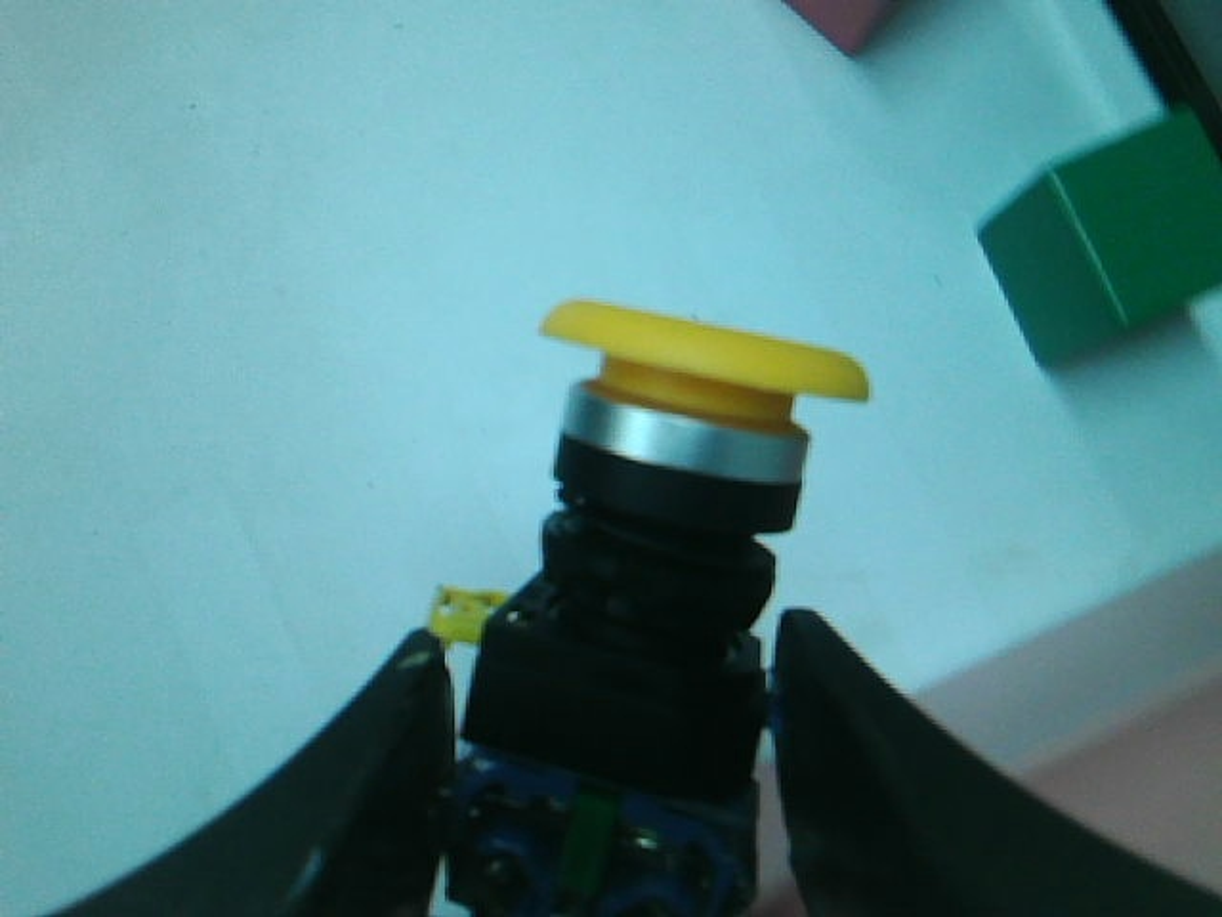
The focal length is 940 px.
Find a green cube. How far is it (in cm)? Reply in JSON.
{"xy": [1104, 247], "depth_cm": 26.9}
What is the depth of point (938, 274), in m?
0.31
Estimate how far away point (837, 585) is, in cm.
29.9
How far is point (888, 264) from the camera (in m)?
0.31
